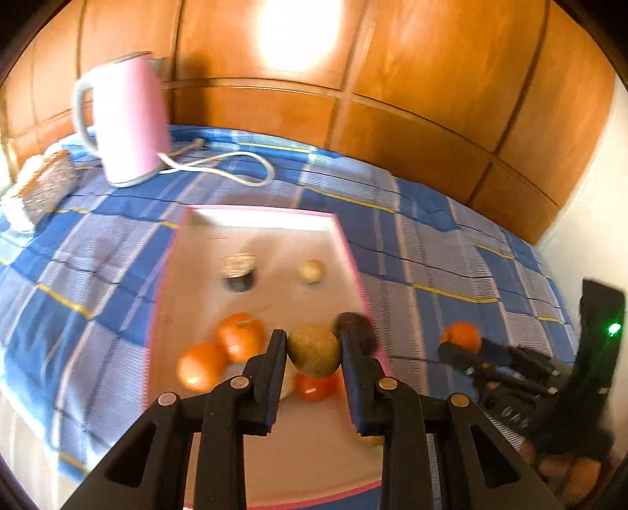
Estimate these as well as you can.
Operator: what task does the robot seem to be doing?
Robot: picking up or sorting produce
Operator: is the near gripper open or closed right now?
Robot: open
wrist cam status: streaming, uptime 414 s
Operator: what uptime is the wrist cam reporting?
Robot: 414 s
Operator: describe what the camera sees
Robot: A black two-finger gripper reaches over a pink-edged tray of round produce on a blue checked cloth, with a pink kettle at the back left and a second black robot arm on the right.
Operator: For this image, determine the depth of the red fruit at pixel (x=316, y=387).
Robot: About 16.4 cm.
